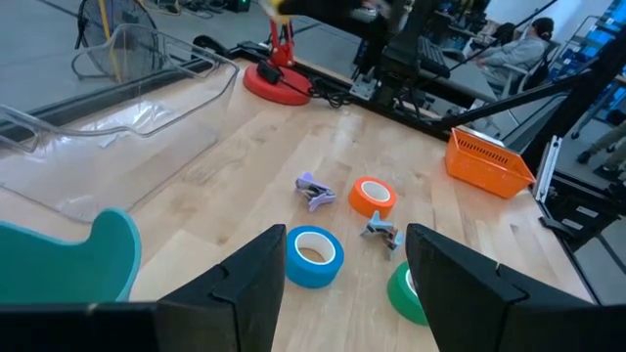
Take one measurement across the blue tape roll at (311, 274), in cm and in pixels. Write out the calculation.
Physical span ≈ 6.3 cm
Opposite edges: (314, 288), (316, 227)
Span in the image = √((316 - 314)² + (288 - 227)²) = 61 px
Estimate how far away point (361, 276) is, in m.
0.34
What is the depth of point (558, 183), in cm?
72.0
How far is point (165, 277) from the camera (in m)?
0.27
